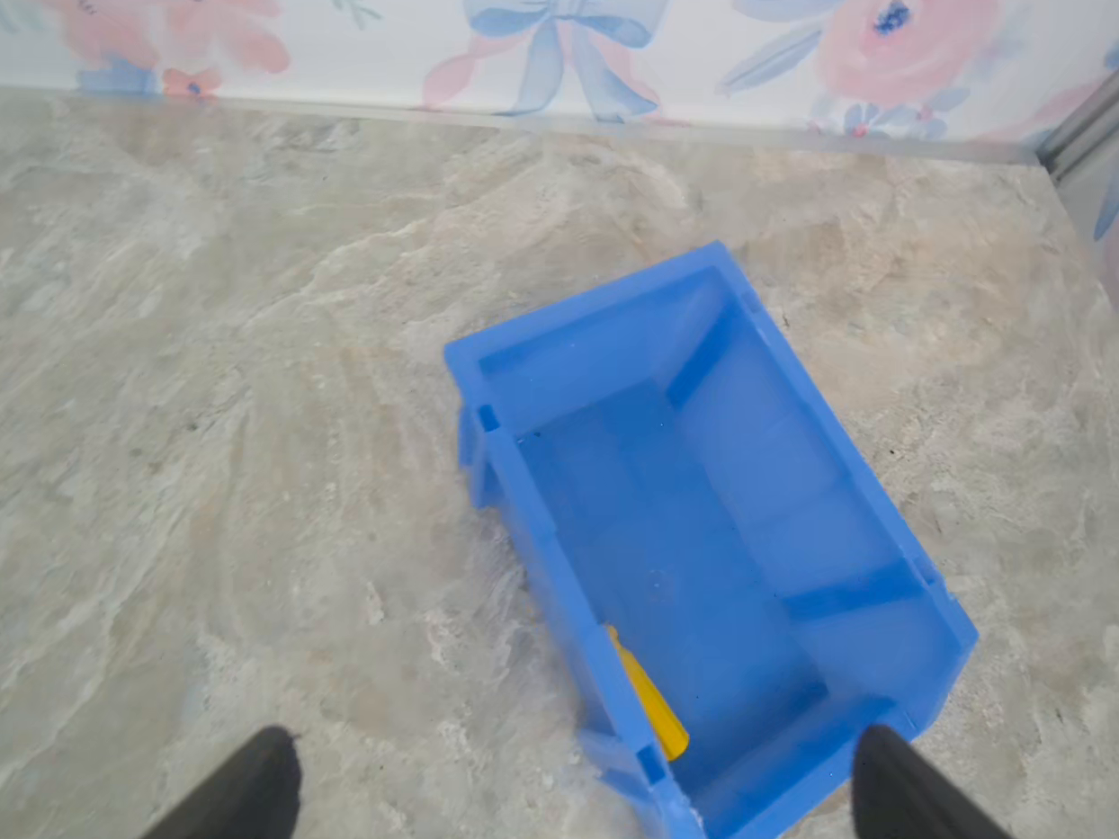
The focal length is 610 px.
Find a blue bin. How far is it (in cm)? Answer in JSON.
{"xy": [705, 526], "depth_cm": 36.7}
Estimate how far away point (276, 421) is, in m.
0.348
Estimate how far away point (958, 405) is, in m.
0.441
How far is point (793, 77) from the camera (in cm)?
50.2
